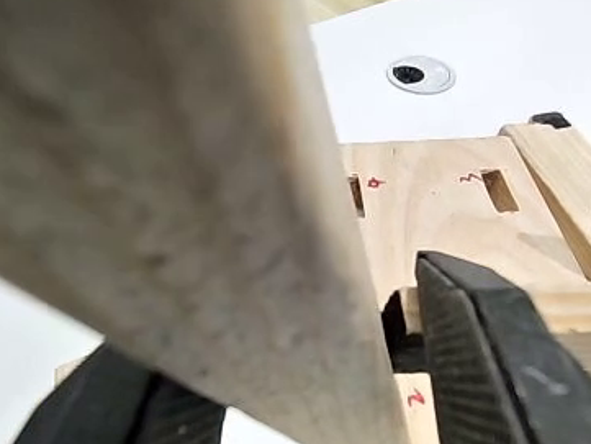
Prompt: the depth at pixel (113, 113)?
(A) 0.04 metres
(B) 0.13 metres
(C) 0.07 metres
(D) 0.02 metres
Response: A

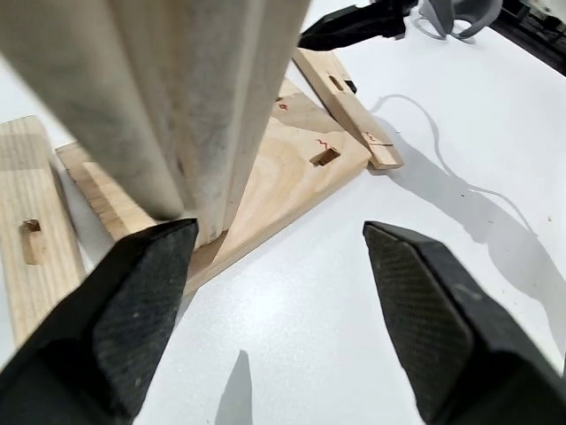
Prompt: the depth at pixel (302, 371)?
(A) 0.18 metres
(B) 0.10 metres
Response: A

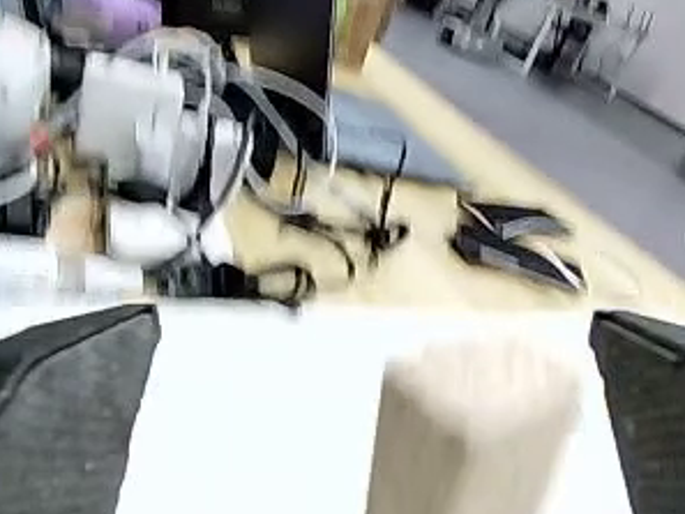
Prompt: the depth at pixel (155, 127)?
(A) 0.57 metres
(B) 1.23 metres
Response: A

